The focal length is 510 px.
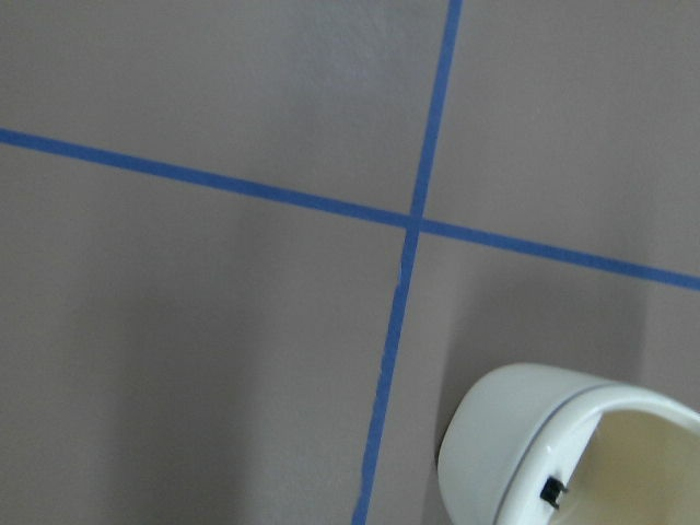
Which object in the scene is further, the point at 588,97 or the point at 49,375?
the point at 588,97

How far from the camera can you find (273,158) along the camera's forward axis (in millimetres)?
362

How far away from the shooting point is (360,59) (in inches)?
14.63

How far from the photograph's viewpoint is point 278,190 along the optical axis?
361 millimetres

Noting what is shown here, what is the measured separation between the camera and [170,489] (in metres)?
0.34

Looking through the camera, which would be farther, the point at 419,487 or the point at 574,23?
the point at 574,23

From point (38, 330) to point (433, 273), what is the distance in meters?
0.28

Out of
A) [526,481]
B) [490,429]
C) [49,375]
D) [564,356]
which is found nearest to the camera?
[526,481]

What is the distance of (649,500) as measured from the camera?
314 mm

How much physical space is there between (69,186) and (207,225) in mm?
97

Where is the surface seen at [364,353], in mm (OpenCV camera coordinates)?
(10, 66, 361)

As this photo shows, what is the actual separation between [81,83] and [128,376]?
0.21 m

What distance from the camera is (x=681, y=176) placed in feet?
1.28

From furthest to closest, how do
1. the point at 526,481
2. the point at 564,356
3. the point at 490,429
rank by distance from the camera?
the point at 564,356, the point at 490,429, the point at 526,481

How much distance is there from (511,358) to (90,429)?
29.8cm

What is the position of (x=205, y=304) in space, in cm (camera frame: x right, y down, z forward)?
(-10.2, 3.1, 35.3)

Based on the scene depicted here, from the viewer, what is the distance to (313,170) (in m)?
0.36

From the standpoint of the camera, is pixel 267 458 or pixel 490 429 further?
pixel 267 458

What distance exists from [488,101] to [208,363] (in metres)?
0.28

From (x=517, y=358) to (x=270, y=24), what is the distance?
303 millimetres

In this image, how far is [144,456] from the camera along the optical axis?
0.34 metres

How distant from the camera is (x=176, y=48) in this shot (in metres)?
0.36

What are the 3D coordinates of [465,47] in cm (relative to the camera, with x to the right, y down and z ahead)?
(8.6, -16.0, 37.9)
